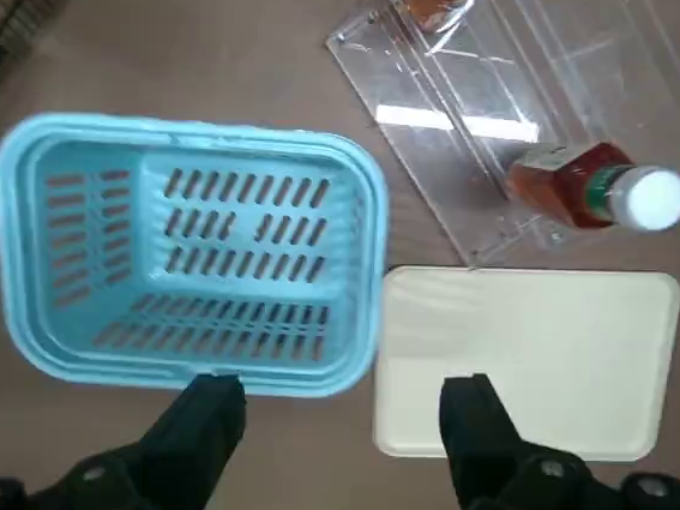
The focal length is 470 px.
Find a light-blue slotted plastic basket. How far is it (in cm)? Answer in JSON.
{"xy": [173, 252], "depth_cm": 56.8}
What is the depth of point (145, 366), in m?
0.42
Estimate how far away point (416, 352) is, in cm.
59.7
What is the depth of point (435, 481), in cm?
63.9
